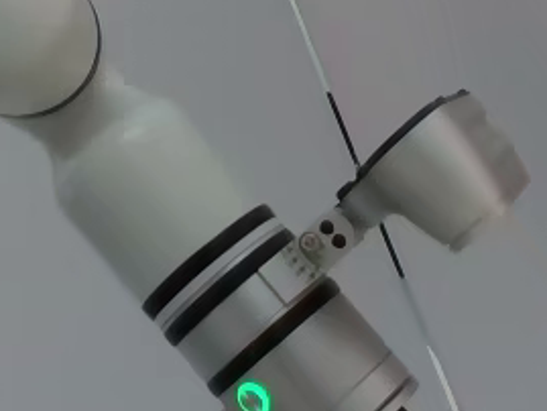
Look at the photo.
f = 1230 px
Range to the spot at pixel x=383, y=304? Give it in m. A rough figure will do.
approximately 1.05 m
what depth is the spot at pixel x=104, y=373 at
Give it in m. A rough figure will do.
approximately 0.99 m
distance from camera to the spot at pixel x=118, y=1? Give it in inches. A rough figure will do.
approximately 40 in
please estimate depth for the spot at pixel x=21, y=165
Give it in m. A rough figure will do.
approximately 0.98 m
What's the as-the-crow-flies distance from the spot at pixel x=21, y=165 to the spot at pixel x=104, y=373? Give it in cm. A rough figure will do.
approximately 18 cm
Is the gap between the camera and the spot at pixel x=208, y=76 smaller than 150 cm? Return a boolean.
true
